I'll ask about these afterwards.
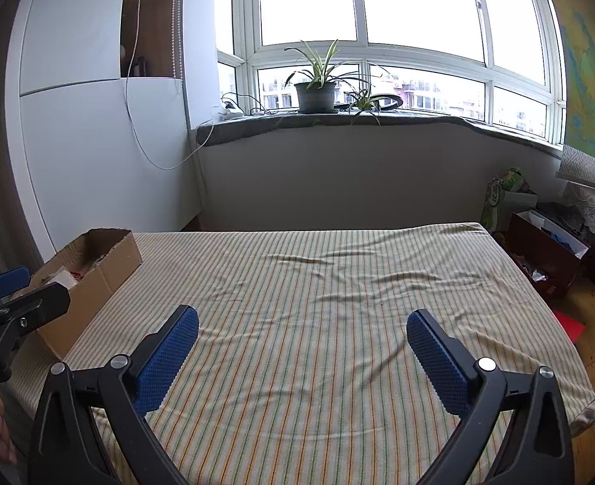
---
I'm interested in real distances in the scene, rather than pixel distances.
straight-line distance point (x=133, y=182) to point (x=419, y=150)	855 mm
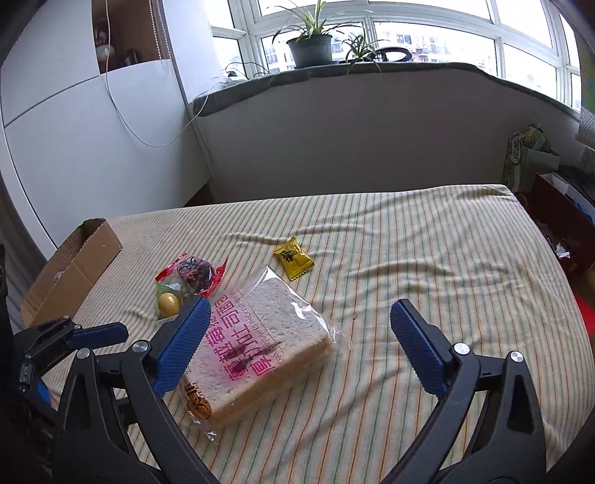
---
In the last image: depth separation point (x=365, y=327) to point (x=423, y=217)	77 mm
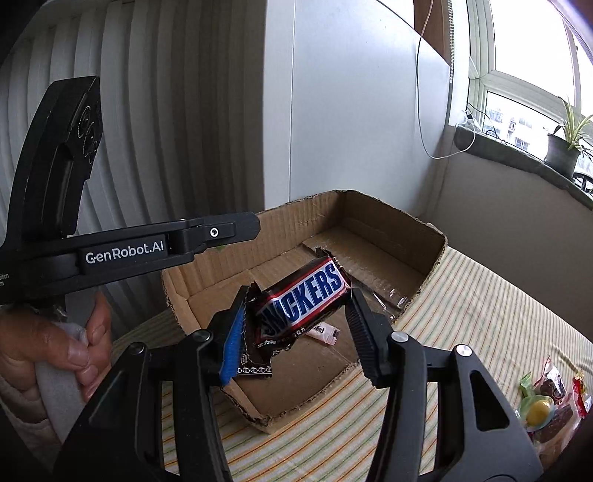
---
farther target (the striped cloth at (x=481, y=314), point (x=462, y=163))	point (x=462, y=163)
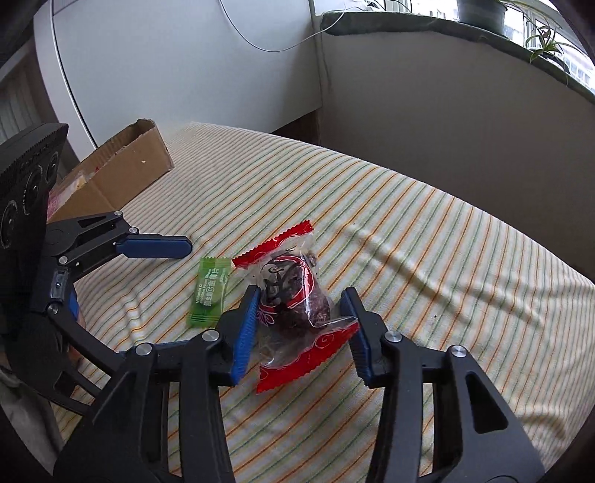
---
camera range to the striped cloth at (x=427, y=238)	136 mm
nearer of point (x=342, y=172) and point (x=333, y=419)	point (x=333, y=419)
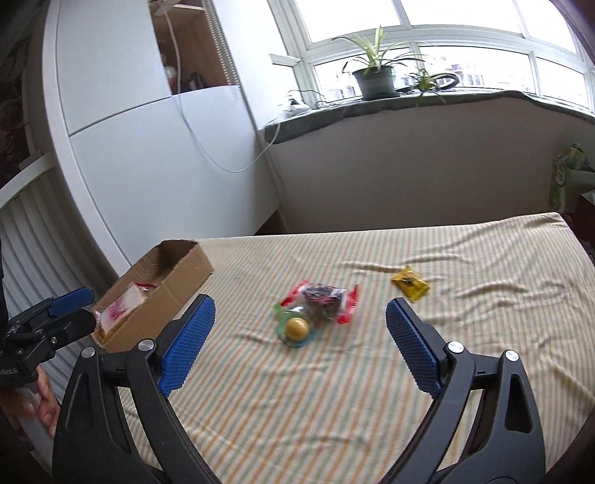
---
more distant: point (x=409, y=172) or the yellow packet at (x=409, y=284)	point (x=409, y=172)
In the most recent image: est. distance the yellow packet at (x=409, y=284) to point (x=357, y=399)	140 mm
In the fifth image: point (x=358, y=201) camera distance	771 mm
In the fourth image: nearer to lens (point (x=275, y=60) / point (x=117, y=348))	point (x=117, y=348)
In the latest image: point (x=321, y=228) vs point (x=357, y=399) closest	point (x=357, y=399)
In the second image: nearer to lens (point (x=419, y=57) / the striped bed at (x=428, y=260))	the striped bed at (x=428, y=260)
